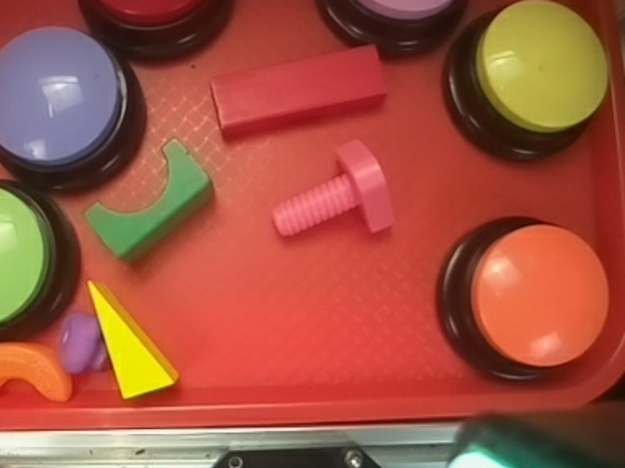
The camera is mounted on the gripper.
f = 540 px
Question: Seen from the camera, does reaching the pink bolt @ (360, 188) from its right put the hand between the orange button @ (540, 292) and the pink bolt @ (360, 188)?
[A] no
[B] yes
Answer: [B]

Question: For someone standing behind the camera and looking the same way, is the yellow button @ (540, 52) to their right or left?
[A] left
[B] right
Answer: [B]

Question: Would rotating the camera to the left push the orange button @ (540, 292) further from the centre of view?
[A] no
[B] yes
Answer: [B]

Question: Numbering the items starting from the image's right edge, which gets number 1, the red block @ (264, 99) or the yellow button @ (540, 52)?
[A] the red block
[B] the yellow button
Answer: [B]

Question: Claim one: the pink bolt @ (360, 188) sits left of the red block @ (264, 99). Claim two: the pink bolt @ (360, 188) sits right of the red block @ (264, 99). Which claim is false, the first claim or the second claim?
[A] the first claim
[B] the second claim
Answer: [A]

